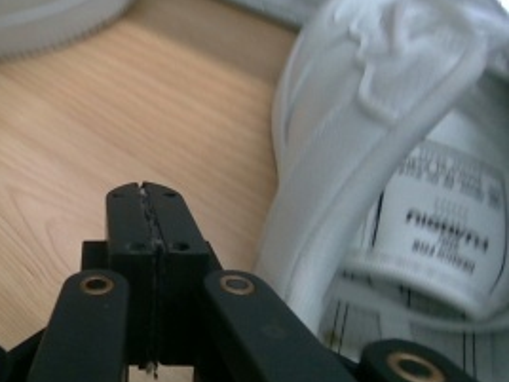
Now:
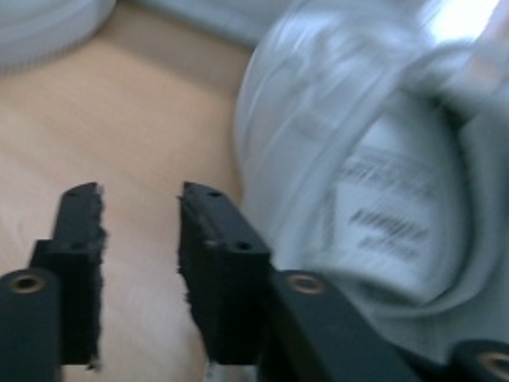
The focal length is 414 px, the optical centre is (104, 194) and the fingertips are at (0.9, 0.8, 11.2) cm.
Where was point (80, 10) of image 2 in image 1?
out of view
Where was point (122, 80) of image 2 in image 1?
[153, 65]
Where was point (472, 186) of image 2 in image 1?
out of view
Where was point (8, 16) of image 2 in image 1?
out of view
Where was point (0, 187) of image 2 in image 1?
[25, 182]
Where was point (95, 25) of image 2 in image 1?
[125, 5]
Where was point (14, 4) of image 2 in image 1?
out of view
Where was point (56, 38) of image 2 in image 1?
[81, 19]
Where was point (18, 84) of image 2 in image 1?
[39, 69]
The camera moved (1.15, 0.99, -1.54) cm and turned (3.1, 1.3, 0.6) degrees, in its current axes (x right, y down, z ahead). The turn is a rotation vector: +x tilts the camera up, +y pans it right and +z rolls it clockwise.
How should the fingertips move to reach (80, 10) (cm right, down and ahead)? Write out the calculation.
In image 1: out of view, so can't triangulate
Depth by eye ≈ 28.5 cm
Right of the camera = (x - centre x) * depth / focal length = (80 - 104) * 28.5 / 414 = -1.7 cm
Down from the camera = (y - centre y) * depth / focal length = (10 - 194) * 28.5 / 414 = -12.7 cm
From the fingertips = (right, down, depth) - fingertips = (-1.7, -12.7, 28.5) - (0.9, 0.8, 11.2) = (-2.6, -13.5, 17.3) cm
Is that point where the fingertips would close? no
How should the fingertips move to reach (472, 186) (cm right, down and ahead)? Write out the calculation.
In image 1: out of view, so can't triangulate
Depth by eye ≈ 15.7 cm
Right of the camera = (x - centre x) * depth / focal length = (472 - 104) * 15.7 / 414 = 14.0 cm
Down from the camera = (y - centre y) * depth / focal length = (186 - 194) * 15.7 / 414 = -0.3 cm
From the fingertips = (right, down, depth) - fingertips = (14.0, -0.3, 15.7) - (0.9, 0.8, 11.2) = (13.1, -1.1, 4.5) cm
Is that point where the fingertips would close? no
